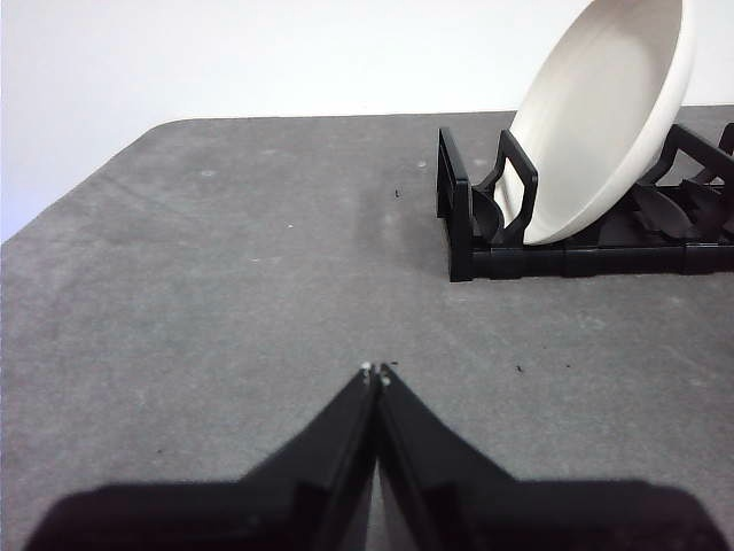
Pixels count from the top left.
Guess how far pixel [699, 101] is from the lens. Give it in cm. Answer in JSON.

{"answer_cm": 72.8}

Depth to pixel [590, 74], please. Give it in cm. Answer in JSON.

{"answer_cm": 40.2}

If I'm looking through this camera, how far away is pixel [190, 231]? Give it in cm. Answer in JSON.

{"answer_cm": 45.2}

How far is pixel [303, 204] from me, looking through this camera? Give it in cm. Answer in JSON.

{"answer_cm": 49.1}

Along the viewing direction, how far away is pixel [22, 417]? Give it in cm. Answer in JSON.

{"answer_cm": 28.1}

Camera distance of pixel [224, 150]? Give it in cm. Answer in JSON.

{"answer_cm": 62.1}

